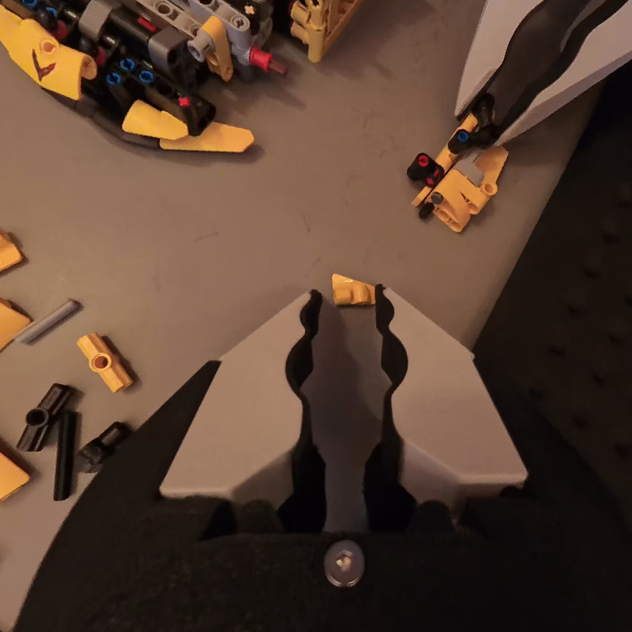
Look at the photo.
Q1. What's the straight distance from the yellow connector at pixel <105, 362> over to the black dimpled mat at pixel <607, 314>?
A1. In the real scene, the yellow connector at pixel <105, 362> and the black dimpled mat at pixel <607, 314> are separated by 219 mm, point to point.

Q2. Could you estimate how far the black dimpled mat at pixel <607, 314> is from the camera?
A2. The estimated depth of the black dimpled mat at pixel <607, 314> from the camera is 145 mm.

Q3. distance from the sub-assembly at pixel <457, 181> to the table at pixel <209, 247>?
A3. The distance separating the sub-assembly at pixel <457, 181> and the table at pixel <209, 247> is roughly 117 mm.

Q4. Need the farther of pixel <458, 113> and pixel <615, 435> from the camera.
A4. Between pixel <458, 113> and pixel <615, 435>, the greater distance from the camera belongs to pixel <458, 113>.

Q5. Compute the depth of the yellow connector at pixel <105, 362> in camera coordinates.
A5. The distance from the camera to the yellow connector at pixel <105, 362> comes out to 146 mm.

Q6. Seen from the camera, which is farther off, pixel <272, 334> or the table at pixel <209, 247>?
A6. As for pixel <272, 334> and the table at pixel <209, 247>, the farther away is the table at pixel <209, 247>.

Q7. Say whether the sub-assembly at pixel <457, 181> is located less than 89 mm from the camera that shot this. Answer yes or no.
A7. no

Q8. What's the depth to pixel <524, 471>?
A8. The depth at pixel <524, 471> is 61 mm.

